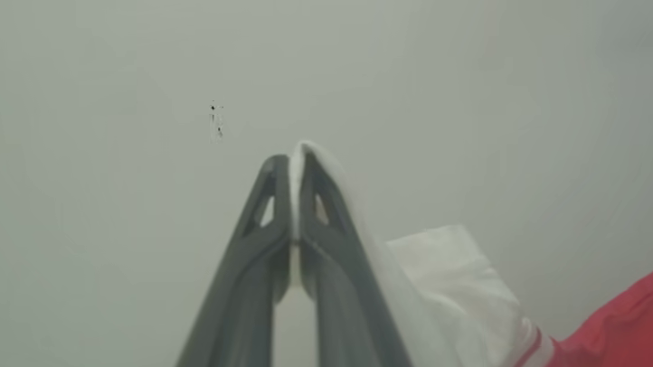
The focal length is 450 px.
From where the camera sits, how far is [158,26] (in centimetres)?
47.8

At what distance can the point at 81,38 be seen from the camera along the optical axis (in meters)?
0.466

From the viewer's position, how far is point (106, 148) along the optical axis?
1.607ft

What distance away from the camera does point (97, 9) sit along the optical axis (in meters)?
0.464

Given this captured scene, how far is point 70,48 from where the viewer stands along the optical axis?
467 mm

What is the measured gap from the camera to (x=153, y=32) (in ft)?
1.560
